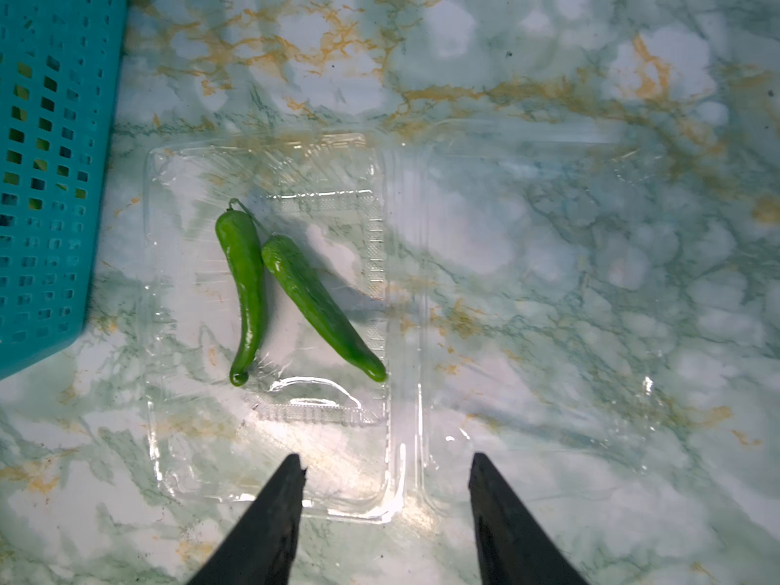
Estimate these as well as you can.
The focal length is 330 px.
Getting the fingertips onto the teal basket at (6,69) requires moving 188 millimetres left, 105 millimetres up and 129 millimetres forward.
